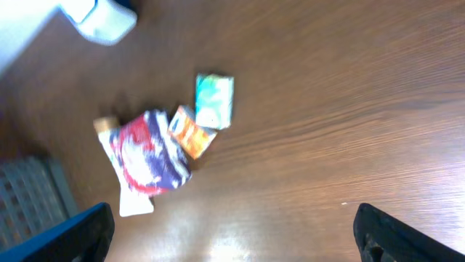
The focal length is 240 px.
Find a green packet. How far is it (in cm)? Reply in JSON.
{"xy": [215, 86], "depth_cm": 34.0}
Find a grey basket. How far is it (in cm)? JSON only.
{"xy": [38, 204], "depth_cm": 55.8}
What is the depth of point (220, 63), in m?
0.36
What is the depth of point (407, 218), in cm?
29.3
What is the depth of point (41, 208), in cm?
56.3
